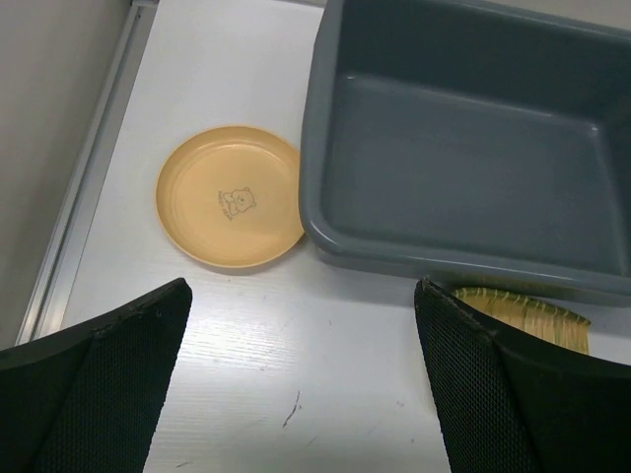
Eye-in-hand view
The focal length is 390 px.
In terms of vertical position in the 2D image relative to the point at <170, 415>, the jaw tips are further up.
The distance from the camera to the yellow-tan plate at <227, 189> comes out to 20 inches.
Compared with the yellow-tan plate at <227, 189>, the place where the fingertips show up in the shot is lower.
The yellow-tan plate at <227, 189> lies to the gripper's left.
